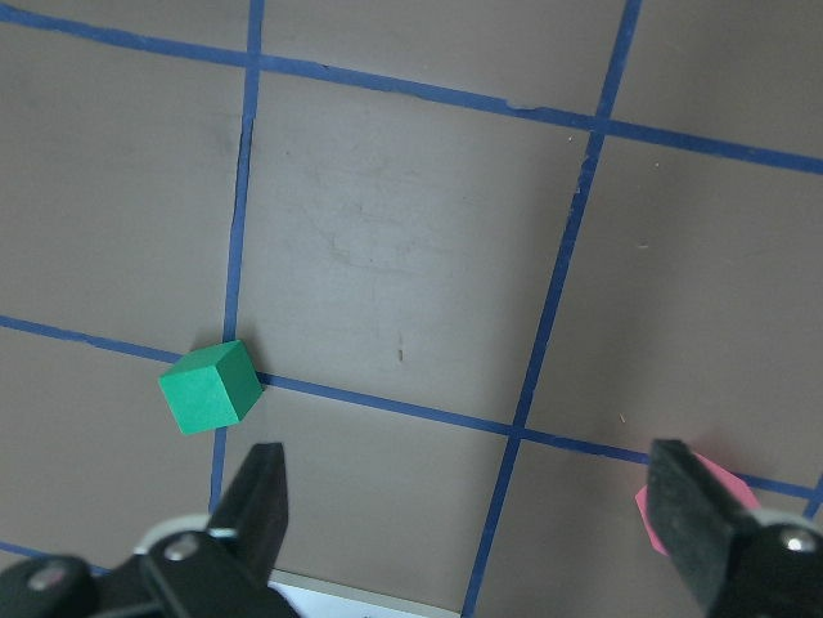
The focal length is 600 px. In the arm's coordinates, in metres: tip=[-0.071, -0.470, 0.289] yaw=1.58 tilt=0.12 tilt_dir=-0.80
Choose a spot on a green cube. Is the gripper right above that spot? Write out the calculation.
Green cube: pixel (212, 386)
Spot straight below the gripper: (481, 246)
Offset right in the picture ≈ -0.193 m
Offset up in the picture ≈ -0.095 m
Picture right, in the arm's axes = (cos(yaw), sin(yaw)) = (cos(1.58), sin(1.58)) = (-0.009, 1.000)
Picture up, in the arm's axes = (-sin(yaw), cos(yaw)) = (-1.000, -0.009)
Move = offset right × picture right + offset up × picture up = -0.193 × (-0.009, 1.000) + (-0.095) × (-1.000, -0.009) = (0.097, -0.192) m
Goal = tip + move = (-0.071, -0.470) + (0.097, -0.192) = (0.026, -0.662) m
Length of the move = √(0.097² + (-0.192)²) = 0.215 m
Lined up (within 0.02 m)? 0.215 ≥ 0.02, so no
